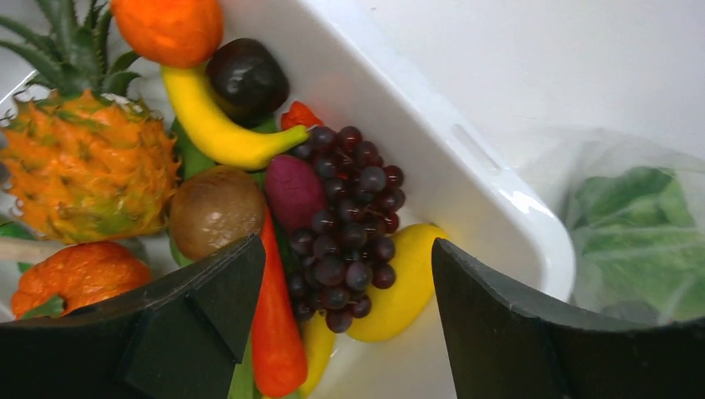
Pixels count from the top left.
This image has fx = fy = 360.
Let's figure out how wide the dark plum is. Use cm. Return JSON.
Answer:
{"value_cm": 5.6}
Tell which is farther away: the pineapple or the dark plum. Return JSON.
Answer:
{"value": "dark plum"}
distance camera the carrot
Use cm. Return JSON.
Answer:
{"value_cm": 26.1}
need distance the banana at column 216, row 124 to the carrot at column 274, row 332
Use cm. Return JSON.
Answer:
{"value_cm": 16.3}
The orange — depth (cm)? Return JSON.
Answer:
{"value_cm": 23.8}
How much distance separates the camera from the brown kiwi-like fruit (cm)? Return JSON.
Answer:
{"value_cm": 24.3}
